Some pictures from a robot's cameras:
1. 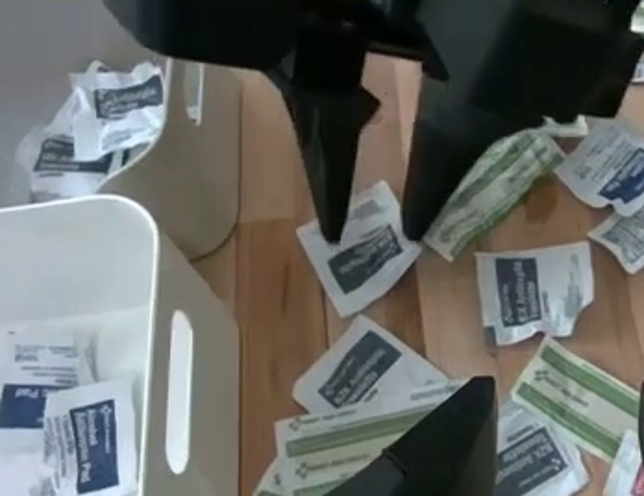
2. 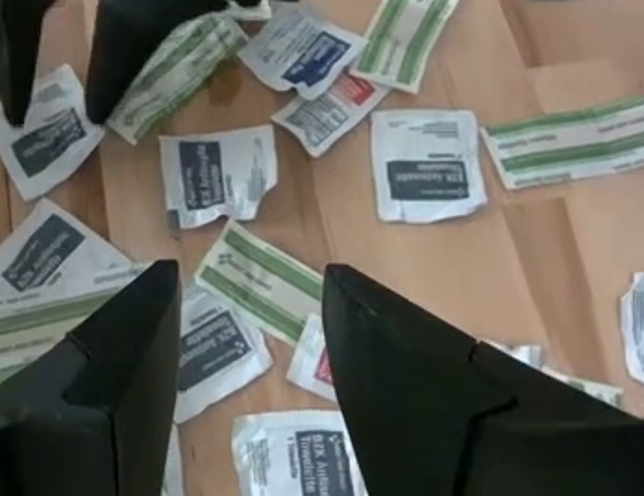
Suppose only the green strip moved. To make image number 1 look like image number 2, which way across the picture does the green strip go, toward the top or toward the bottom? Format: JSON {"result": "toward the top"}
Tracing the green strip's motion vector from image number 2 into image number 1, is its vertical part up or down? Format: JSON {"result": "down"}
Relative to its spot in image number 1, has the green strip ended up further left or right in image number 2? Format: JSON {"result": "left"}
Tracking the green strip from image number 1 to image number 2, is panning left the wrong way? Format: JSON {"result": "no"}
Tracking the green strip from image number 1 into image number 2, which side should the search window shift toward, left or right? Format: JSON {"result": "left"}
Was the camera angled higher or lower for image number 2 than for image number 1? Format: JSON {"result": "lower"}
